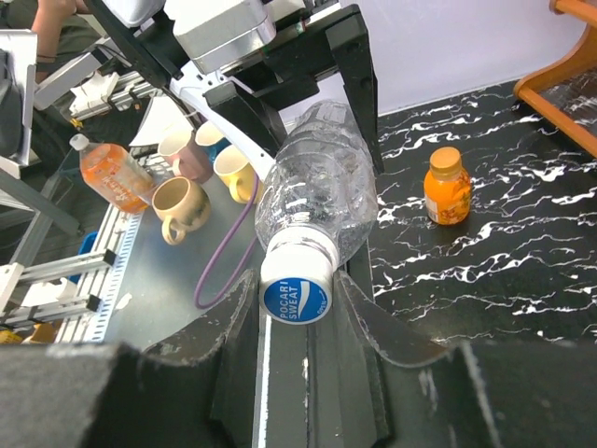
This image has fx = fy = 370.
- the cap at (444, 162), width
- 3.9 cm
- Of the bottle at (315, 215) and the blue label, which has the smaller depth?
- the blue label
